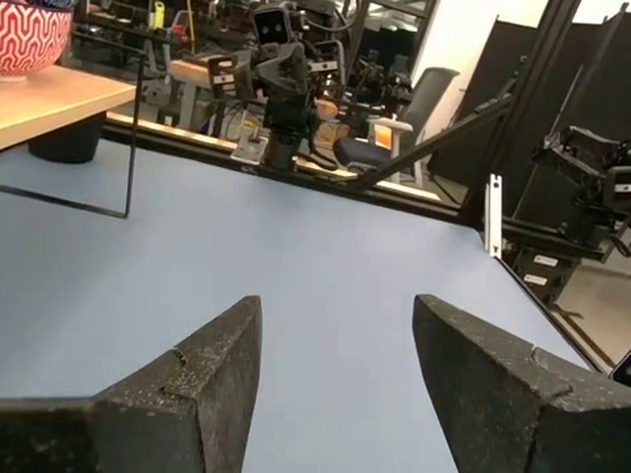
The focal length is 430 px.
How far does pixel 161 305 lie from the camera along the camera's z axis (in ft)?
1.189

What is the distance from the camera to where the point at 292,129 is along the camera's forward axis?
740 millimetres

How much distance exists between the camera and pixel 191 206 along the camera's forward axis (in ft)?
1.861

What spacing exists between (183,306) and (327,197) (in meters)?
0.446

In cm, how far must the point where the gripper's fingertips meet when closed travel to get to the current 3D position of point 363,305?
36.0

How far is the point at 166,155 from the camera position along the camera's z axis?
725 millimetres

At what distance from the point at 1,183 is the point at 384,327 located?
0.454m

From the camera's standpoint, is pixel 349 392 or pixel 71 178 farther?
pixel 71 178

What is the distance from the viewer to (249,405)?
0.087m

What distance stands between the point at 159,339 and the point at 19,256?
0.157m

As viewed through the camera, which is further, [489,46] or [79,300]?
[489,46]

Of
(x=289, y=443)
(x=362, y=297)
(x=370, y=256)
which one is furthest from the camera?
(x=370, y=256)

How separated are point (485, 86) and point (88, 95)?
3.666 m

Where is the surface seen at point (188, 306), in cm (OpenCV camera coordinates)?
(-11.3, 6.2, 37.3)

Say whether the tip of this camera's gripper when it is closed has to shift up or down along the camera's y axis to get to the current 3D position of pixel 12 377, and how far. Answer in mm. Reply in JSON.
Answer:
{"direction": "down", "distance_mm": 68}

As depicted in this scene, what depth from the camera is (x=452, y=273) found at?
619 millimetres

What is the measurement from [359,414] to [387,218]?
48.8cm

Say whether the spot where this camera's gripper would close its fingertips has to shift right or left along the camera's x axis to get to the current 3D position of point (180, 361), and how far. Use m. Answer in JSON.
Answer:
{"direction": "left", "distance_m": 0.028}

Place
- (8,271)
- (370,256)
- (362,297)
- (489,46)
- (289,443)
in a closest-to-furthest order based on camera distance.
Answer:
1. (289,443)
2. (8,271)
3. (362,297)
4. (370,256)
5. (489,46)

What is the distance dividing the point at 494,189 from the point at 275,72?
448mm

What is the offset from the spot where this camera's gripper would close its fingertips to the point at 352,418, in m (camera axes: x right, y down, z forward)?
(0.021, 0.114, 0.203)

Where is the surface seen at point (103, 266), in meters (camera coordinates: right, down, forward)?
(-0.198, 0.028, 0.388)

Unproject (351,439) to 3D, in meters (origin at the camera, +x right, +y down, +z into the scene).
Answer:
(0.025, 0.142, 0.295)

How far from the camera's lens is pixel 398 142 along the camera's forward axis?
2511 millimetres

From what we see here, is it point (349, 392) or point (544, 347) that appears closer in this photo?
point (349, 392)

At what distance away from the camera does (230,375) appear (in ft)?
0.237

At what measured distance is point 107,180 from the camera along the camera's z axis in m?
0.560
